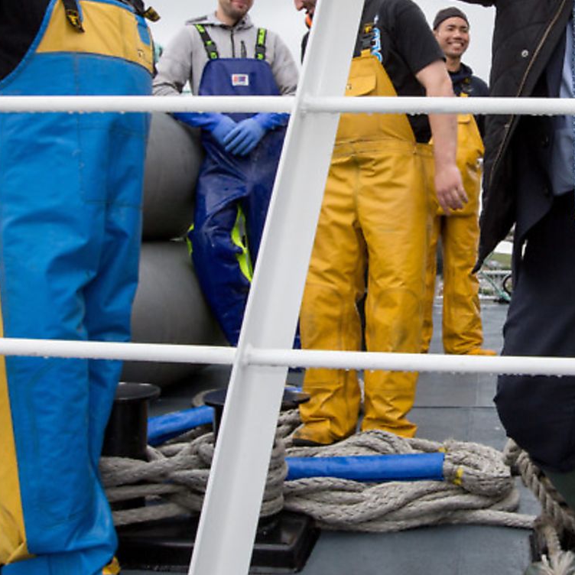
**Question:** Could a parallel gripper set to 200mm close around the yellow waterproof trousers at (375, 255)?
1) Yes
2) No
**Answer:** 2

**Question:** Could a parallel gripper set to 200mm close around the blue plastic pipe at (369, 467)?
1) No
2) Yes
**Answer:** 2

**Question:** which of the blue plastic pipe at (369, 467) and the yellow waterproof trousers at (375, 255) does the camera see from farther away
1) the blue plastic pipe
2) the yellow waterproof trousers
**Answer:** 2

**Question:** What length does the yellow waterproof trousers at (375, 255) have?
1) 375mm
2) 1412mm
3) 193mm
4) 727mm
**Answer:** 2

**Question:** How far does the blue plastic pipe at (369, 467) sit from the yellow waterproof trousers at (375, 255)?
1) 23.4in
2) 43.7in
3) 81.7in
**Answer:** 2

